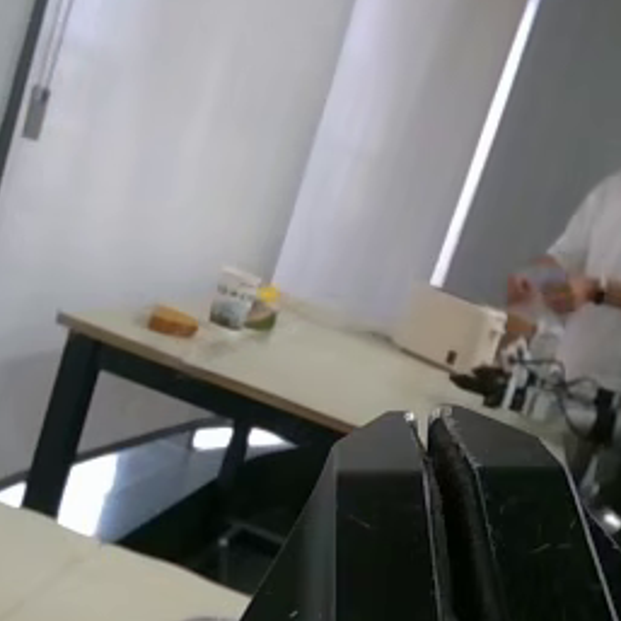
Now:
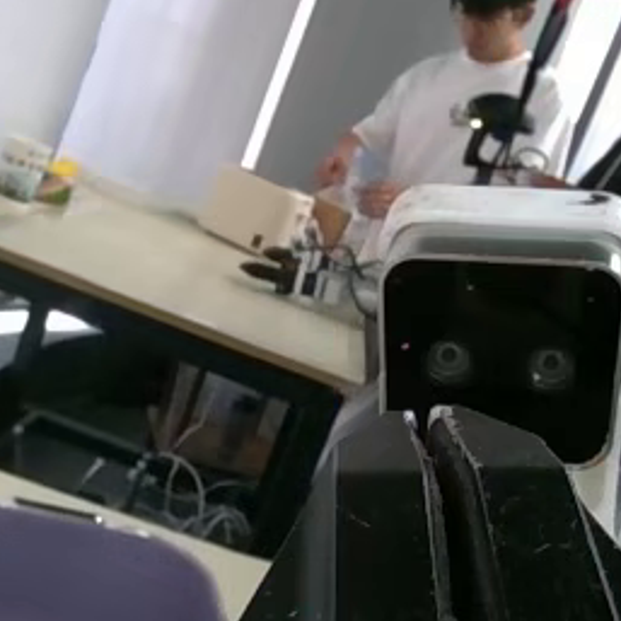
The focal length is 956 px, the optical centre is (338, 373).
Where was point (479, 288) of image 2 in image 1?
moved
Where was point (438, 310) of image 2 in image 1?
moved
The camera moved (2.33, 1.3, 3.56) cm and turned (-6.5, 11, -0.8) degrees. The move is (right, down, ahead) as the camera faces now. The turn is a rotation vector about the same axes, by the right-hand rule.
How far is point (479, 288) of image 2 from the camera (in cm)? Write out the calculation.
Match in image 1: it moved, so can't triangulate
Depth: about 15.8 cm
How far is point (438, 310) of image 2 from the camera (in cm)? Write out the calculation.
Match in image 1: it moved, so can't triangulate
Depth: about 16.1 cm
